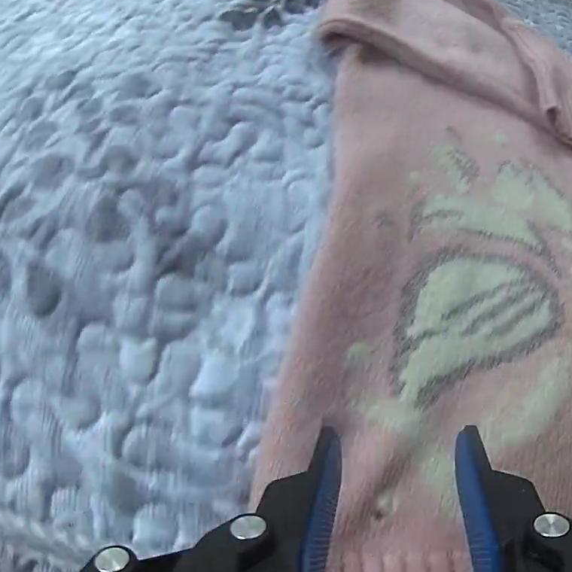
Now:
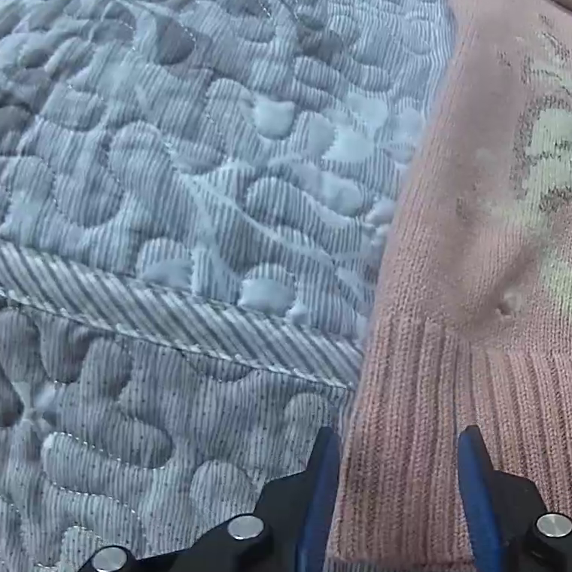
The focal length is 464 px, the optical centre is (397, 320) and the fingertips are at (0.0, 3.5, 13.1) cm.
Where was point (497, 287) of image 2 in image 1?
[368, 497]
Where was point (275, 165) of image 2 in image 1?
[143, 413]
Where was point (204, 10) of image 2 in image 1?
[66, 244]
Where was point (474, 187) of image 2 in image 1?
[344, 394]
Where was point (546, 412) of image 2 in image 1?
out of view
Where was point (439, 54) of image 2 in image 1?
[312, 228]
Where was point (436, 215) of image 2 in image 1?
[295, 444]
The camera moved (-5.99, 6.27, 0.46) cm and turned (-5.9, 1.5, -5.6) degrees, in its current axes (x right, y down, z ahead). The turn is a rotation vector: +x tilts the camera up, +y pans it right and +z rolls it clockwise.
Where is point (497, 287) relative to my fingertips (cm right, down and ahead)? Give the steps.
Match in image 1: (368, 497)
Lens distortion: small
Without the rotation = (368, 497) rotated by (5.9, -1.5, 5.6) degrees = (343, 440)
Parallax in x = 343 − 497 = -154 px
Pixels from centre = 343 − 397 = -54 px
Depth = (focal length × move right − pixels from centre × move ahead) ÷ parallax = (464 × (-5.99) − (-54) × 0.46) ÷ (-154) = (-2779.36 − (-24.84)) ÷ (-154) = -2754.52 ÷ (-154) = 17.9 cm
Right of the camera = (x − centre x) × depth ÷ focal length = (497 − 397) × 17.9 ÷ 464 = 3.9 cm
Down from the camera = (y − centre y) × depth ÷ focal length = (287 − 320) × 17.9 ÷ 464 = -1.3 cm
From the fingertips = (right, down, depth) − fingertips = (3.9, -1.3, 17.9) − (0.0, 3.5, 13.1) = (3.9, -4.8, 4.8) cm
Would closing now pinch that exact spot? no
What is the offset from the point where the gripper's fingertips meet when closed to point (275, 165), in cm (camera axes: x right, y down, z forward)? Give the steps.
Match in image 1: (143, 413)
Lens distortion: too large to triangulate
Estimated depth ≈ 14.9 cm
Right of the camera ≈ -4.2 cm
Down from the camera ≈ -5.3 cm
From the fingertips = (right, down, depth) − fingertips = (-4.2, -5.3, 14.9) − (0.0, 3.5, 13.1) = (-4.2, -8.8, 1.8) cm
Would closing now pinch that exact spot? no
